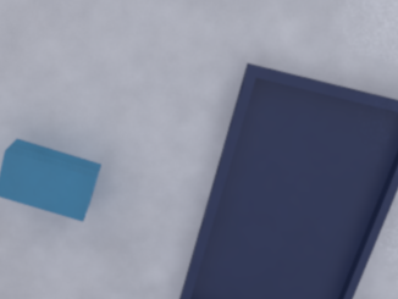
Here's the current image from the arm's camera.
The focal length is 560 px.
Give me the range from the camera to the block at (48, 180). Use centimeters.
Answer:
37.8 cm.
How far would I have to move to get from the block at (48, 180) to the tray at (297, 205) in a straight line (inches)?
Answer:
7.1 in.
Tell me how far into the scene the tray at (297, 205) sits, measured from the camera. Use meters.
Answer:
0.418 m.
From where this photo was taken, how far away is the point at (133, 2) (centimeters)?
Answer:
37.5 cm.
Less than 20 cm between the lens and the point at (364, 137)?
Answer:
No.
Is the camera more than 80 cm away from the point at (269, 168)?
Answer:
No.
